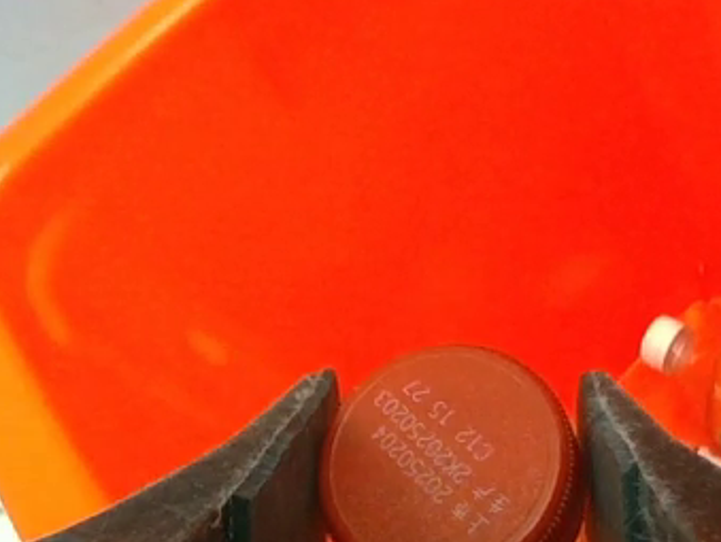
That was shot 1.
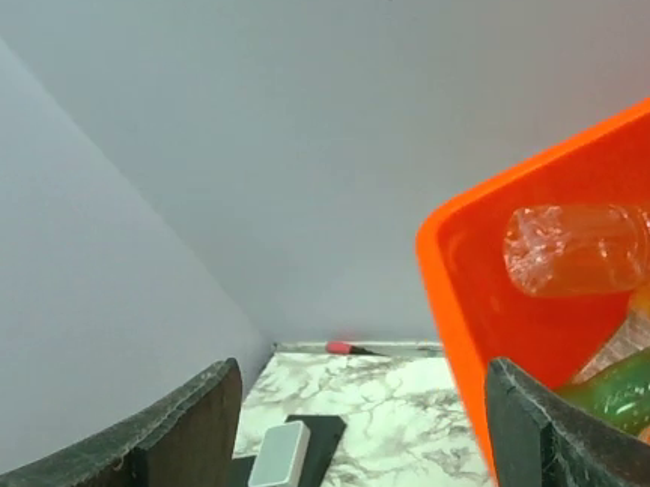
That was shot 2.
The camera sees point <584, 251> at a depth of 395 mm.
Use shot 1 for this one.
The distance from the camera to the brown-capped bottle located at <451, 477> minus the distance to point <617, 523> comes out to 38 mm.
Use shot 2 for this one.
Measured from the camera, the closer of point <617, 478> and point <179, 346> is point <617, 478>.
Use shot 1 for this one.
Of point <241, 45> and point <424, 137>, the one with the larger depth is point <424, 137>.
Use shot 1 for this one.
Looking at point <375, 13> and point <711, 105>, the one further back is point <711, 105>.
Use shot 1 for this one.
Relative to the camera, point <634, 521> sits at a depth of 79 mm.
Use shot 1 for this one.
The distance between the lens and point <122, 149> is 257 mm.
